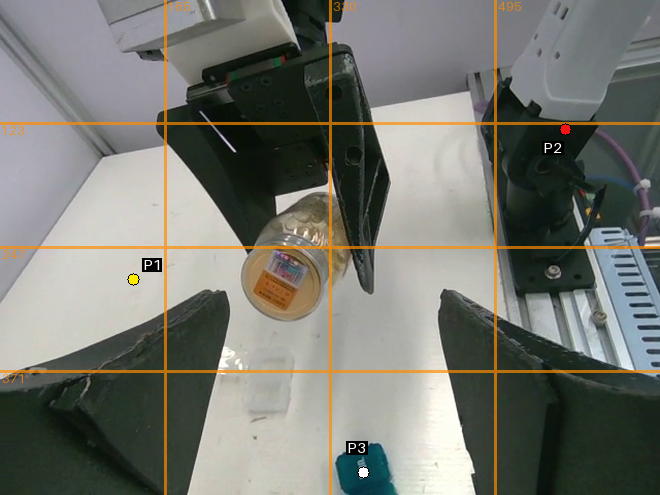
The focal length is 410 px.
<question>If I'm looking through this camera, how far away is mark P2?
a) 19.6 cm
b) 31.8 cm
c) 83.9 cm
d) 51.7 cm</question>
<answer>b</answer>
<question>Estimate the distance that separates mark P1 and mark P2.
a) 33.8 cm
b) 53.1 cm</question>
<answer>b</answer>
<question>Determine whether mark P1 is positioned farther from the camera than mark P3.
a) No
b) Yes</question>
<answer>b</answer>
